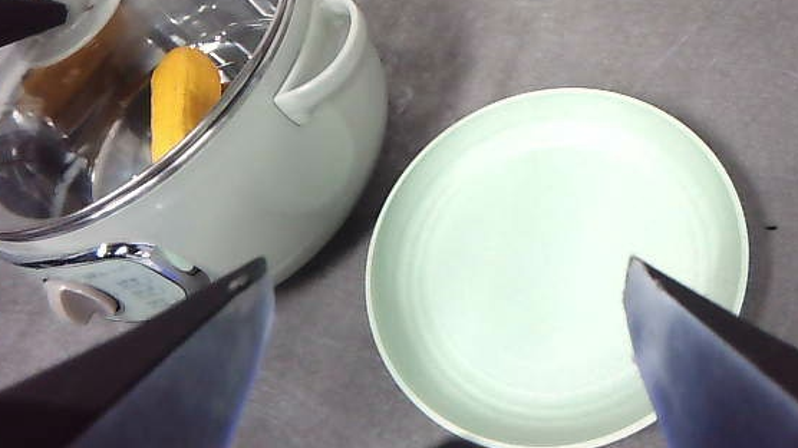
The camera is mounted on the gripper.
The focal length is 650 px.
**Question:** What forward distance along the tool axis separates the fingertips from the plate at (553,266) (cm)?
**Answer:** About 19.0 cm.

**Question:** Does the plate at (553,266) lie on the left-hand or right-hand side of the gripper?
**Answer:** Right.

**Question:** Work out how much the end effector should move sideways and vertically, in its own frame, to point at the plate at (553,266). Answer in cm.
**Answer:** Right: 5.7 cm; down: 11.5 cm.

